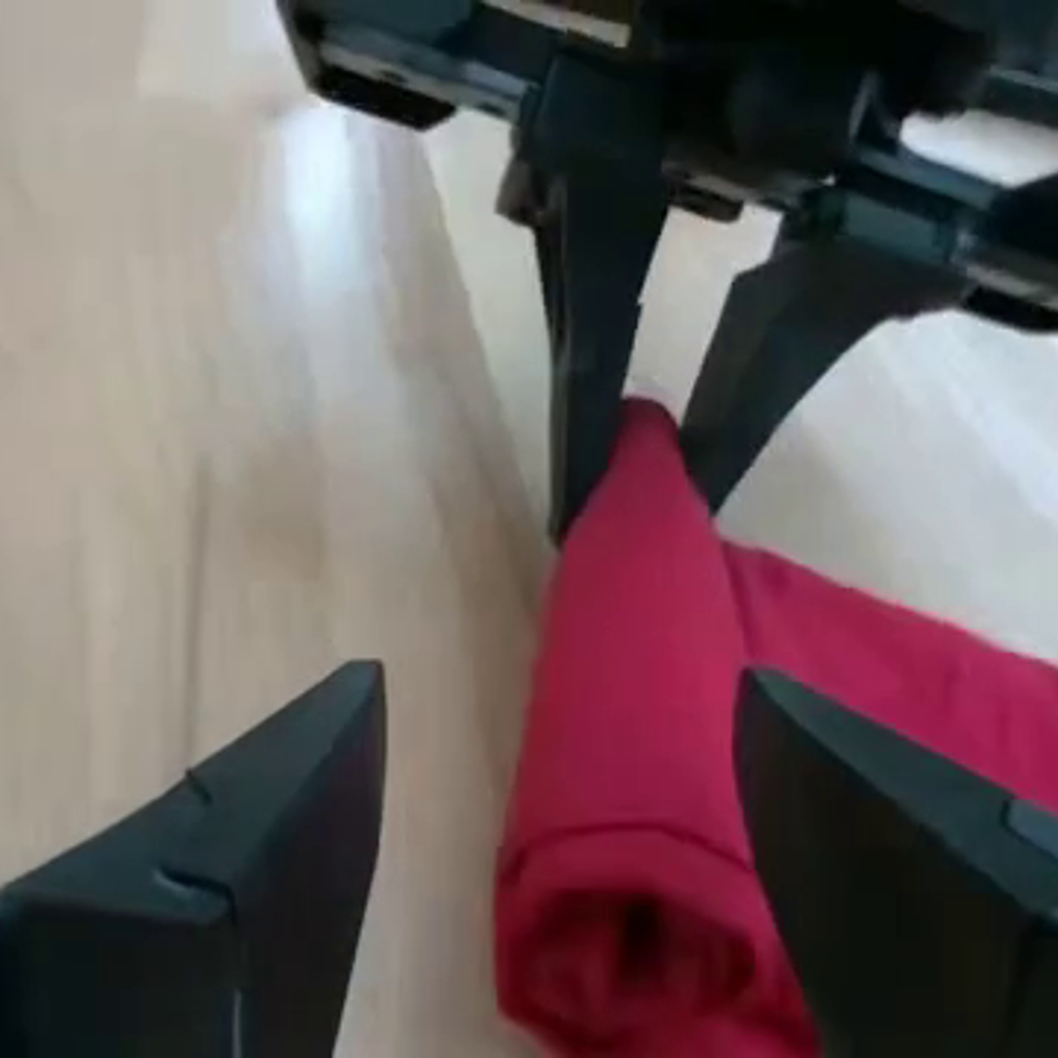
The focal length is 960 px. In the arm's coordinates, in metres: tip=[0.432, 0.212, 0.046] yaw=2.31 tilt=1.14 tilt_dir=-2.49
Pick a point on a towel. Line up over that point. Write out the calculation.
Towel: pixel (639, 959)
Where the gripper would land: (510, 819)
Error right in the picture ≈ 0.019 m
Error up in the picture ≈ -0.015 m
Picture right, in the arm's axes = (cos(yaw), sin(yaw)) = (cos(2.31), sin(2.31)) = (-0.674, 0.739)
Picture up, in the arm's axes = (-sin(yaw), cos(yaw)) = (-0.739, -0.674)
Move = error right × picture right + error up × picture up = 0.019 × (-0.674, 0.739) + (-0.015) × (-0.739, -0.674) = (-0.002, 0.024) m
Target = tip + move = (0.432, 0.212) + (-0.002, 0.024) = (0.430, 0.236) m
Length of the move = √((-0.002)² + 0.024²) = 0.024 m
Lined up to begin with (within 0.02 m)? 0.024 ≥ 0.02, so no
